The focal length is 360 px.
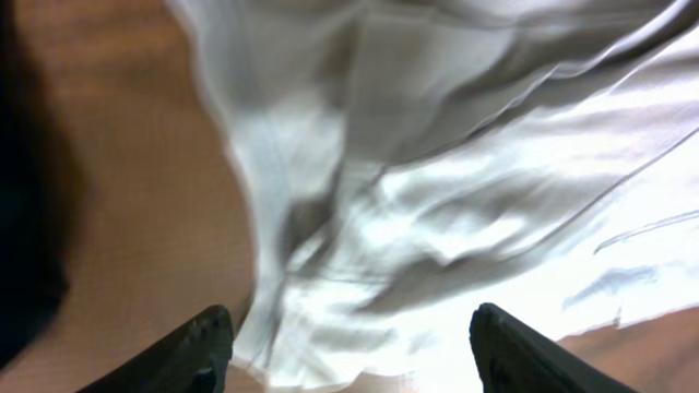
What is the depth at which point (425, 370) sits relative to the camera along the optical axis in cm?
18.8

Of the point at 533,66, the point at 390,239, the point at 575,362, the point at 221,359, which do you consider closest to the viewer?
the point at 575,362

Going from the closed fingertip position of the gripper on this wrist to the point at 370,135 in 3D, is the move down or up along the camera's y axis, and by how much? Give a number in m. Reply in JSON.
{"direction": "up", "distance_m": 0.060}

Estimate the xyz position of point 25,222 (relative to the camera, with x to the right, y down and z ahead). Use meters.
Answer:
(-0.158, 0.012, 0.170)

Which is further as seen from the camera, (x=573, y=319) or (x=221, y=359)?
(x=573, y=319)

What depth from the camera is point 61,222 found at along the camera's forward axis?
0.17 m

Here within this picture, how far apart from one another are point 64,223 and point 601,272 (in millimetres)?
258

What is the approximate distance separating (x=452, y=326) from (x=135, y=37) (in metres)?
0.20

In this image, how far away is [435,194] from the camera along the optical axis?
0.16 meters

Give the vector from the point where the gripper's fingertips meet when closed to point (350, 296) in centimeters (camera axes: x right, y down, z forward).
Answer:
(0.0, 1.6, 8.0)

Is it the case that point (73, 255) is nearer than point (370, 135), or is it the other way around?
point (370, 135)

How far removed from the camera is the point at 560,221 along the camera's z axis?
15.8cm

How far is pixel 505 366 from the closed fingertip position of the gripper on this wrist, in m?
0.04

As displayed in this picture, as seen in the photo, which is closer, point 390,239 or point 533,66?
point 533,66

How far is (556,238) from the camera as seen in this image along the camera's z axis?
160 mm

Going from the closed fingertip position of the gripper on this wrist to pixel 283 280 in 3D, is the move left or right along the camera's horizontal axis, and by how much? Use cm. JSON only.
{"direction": "left", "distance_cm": 3.3}

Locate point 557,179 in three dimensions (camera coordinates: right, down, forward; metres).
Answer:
(0.089, -0.007, 0.152)

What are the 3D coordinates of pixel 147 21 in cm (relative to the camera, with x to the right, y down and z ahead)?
(-8.3, -7.1, 14.3)

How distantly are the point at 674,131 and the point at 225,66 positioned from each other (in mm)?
187

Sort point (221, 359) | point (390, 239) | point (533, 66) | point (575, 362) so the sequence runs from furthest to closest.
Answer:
point (390, 239)
point (533, 66)
point (221, 359)
point (575, 362)

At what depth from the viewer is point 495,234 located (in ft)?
0.53

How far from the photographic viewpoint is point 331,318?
180 millimetres

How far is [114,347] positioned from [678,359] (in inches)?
11.78

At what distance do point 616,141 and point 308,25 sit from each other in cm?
13.5

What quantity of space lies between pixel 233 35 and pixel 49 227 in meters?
0.13

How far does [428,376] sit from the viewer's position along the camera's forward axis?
0.19 m

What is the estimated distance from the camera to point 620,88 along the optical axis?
0.465ft
